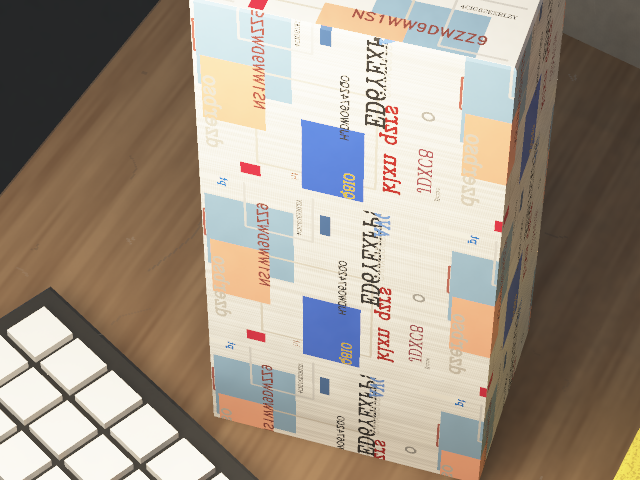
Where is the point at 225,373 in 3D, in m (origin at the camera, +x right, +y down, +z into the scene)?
(-0.031, 0.044, 0.719)

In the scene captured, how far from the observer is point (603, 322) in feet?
2.52

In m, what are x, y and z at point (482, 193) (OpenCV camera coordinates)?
(0.046, -0.013, 0.618)

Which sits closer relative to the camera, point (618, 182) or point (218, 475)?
point (218, 475)

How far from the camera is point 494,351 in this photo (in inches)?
26.70

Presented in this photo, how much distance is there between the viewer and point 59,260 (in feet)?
2.58

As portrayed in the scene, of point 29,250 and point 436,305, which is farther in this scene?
point 29,250

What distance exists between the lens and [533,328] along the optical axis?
30.15 inches

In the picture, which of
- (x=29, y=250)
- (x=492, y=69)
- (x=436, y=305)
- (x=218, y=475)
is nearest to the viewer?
(x=492, y=69)

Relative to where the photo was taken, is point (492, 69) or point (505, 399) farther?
point (505, 399)

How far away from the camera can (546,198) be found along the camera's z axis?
0.81m

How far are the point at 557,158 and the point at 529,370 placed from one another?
0.341 feet

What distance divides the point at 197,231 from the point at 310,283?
134mm

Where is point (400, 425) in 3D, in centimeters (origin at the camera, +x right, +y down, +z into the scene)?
(2.6, 6.1, 71.0)

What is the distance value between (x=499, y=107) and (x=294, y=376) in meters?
0.15

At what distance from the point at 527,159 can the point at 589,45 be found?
0.747 ft

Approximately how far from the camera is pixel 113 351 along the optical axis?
74.1cm

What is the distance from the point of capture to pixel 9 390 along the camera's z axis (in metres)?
0.73

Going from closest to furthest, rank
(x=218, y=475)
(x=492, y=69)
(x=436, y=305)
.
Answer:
(x=492, y=69) < (x=436, y=305) < (x=218, y=475)

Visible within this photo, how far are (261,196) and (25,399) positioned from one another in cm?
12.9

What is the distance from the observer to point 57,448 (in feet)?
2.33

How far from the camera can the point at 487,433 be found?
2.338 ft

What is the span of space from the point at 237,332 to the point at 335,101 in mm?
119
